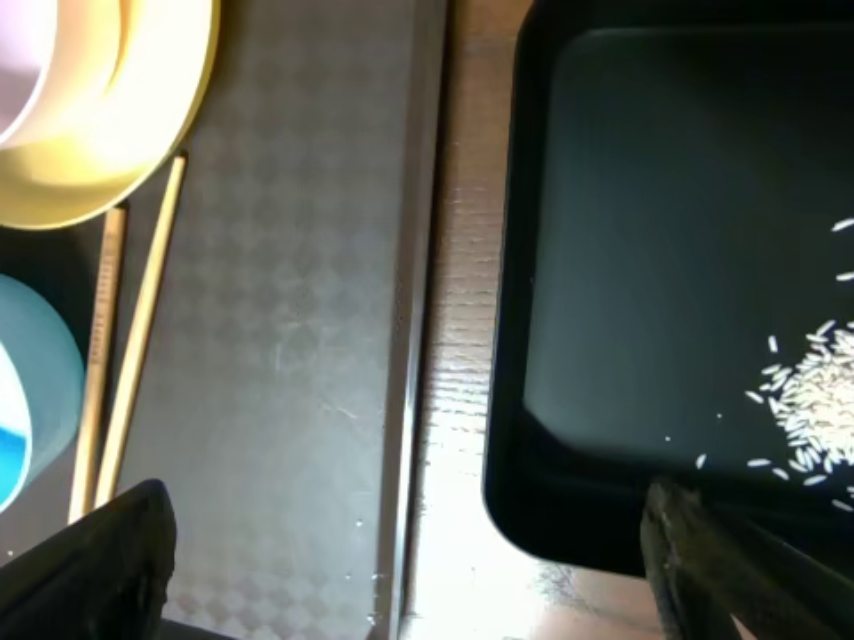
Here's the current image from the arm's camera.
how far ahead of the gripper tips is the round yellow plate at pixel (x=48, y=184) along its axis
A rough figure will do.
0.18m from the fingertips.
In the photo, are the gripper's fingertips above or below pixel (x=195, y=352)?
In the photo, the gripper's fingertips are below pixel (x=195, y=352).
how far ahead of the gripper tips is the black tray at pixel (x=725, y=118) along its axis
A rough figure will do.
0.13m from the fingertips.
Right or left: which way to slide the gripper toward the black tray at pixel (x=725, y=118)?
Going by the photo, right.
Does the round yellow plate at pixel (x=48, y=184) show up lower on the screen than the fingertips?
No.
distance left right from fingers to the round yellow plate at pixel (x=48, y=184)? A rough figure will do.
About 0.15m left, I think.
